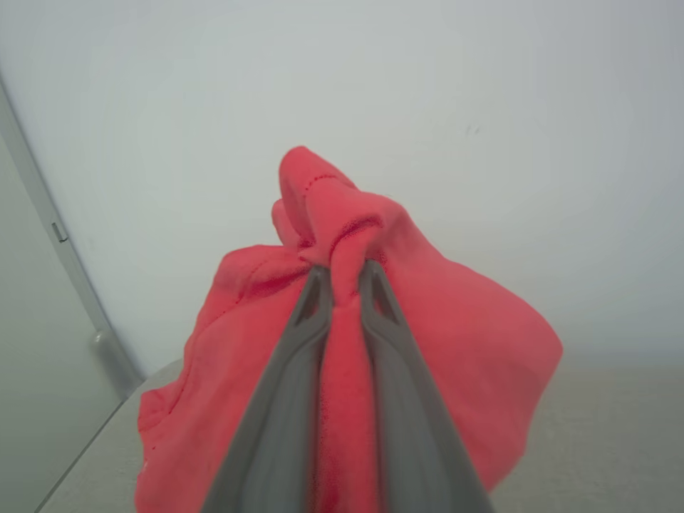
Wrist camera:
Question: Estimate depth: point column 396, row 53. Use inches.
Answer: From the lens, point column 396, row 53 is about 16.5 in away.

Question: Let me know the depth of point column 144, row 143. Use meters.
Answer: The distance between the lens and point column 144, row 143 is 0.542 m.

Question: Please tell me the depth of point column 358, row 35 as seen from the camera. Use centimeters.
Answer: In this image, the depth of point column 358, row 35 is roughly 41.8 cm.

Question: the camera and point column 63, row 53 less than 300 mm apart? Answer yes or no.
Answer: No.

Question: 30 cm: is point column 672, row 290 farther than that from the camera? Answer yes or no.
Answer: Yes.

